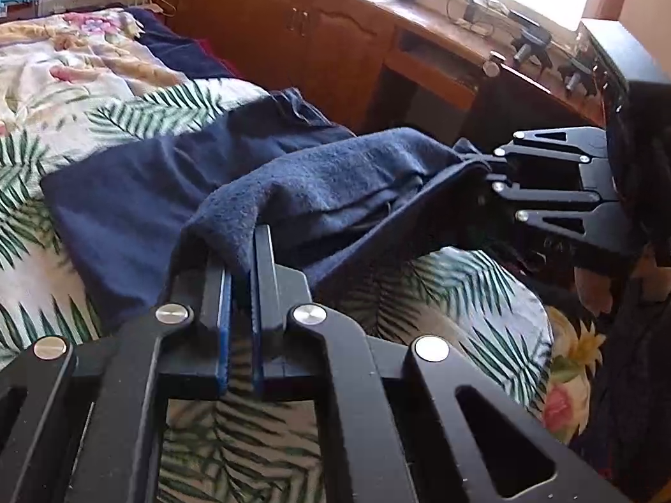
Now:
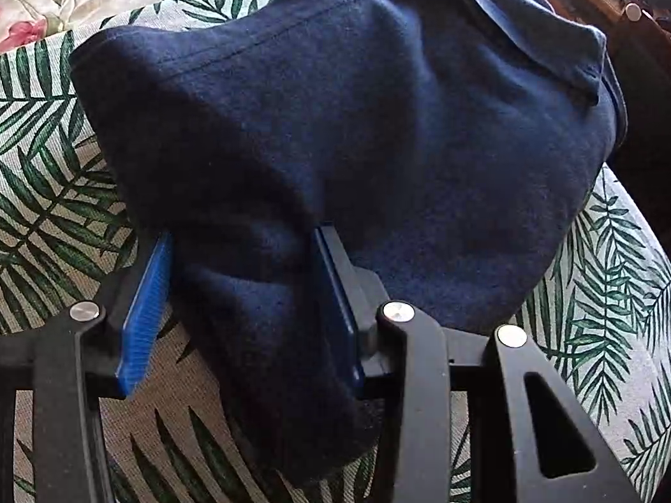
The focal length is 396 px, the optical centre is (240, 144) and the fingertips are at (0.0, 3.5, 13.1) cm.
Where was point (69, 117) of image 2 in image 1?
[25, 175]
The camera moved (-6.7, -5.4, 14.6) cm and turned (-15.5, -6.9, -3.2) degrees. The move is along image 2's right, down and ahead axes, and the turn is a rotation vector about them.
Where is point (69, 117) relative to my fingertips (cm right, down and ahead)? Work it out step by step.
In image 1: (25, 175)
Lens distortion: too large to triangulate
Estimated depth ≈ 16.0 cm
Right of the camera ≈ -7.4 cm
Down from the camera ≈ -1.2 cm
From the fingertips = (right, down, depth) - fingertips = (-7.4, -1.2, 16.0) - (0.0, 3.5, 13.1) = (-7.4, -4.7, 2.9) cm
Is that point where the fingertips would close? no
